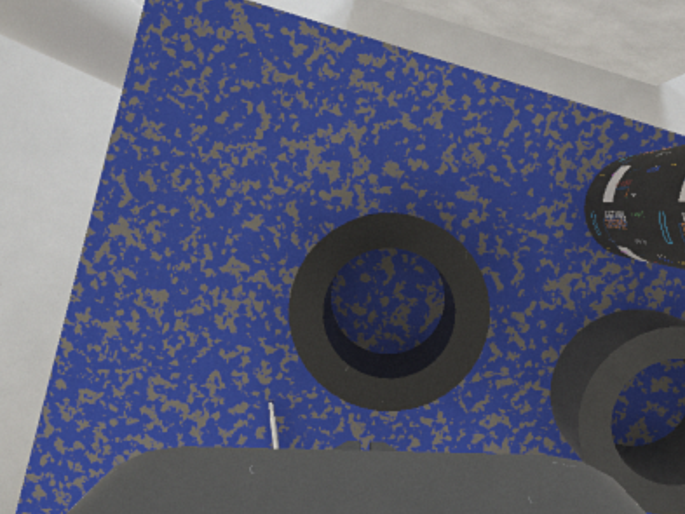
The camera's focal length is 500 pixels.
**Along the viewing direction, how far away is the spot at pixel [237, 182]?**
331 mm.

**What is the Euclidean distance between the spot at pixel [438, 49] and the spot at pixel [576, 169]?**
925 mm.

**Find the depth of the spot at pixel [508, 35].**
1095 mm.

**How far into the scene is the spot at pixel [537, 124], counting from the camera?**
312 mm.

